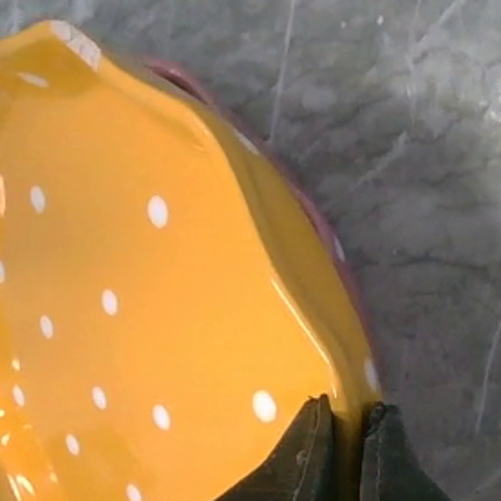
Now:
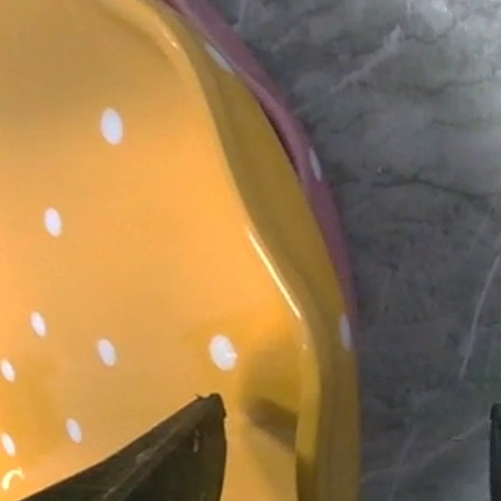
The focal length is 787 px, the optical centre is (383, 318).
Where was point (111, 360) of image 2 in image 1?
[165, 425]
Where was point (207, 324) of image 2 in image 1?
[248, 382]
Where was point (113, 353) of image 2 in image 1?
[166, 418]
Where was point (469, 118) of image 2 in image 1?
[468, 202]
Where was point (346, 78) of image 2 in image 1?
[362, 177]
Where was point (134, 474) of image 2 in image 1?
on the gripper
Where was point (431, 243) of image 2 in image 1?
[442, 312]
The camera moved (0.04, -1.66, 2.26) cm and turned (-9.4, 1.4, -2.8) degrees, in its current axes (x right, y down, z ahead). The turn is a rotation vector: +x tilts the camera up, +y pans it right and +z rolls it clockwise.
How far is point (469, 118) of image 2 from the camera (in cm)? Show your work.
Match in image 1: (468, 202)
Lens distortion: small
With the camera's turn undone = (468, 202) rotated by (9.4, -1.4, 2.8) degrees = (460, 70)
Shift in y = 70 − 118 = -48 px
Pixels from centre = 70 − 318 = -248 px
Depth = (focal length × move down − pixels from centre × move ahead) ÷ shift = (787 × (-1.66) − (-248) × 2.26) ÷ (-48) = (-1306.42 − (-560.48)) ÷ (-48) = -745.94 ÷ (-48) = 15.5 cm
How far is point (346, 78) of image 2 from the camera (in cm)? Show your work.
Match in image 1: (362, 177)
Lens distortion: small
With the camera's turn undone = (362, 177) rotated by (9.4, -1.4, 2.8) degrees = (352, 37)
Shift in y = 37 − 78 = -41 px
Pixels from centre = 37 − 318 = -281 px
Depth = (focal length × move down − pixels from centre × move ahead) ÷ shift = (787 × (-1.66) − (-281) × 2.26) ÷ (-41) = (-1306.42 − (-635.06)) ÷ (-41) = -671.36 ÷ (-41) = 16.4 cm
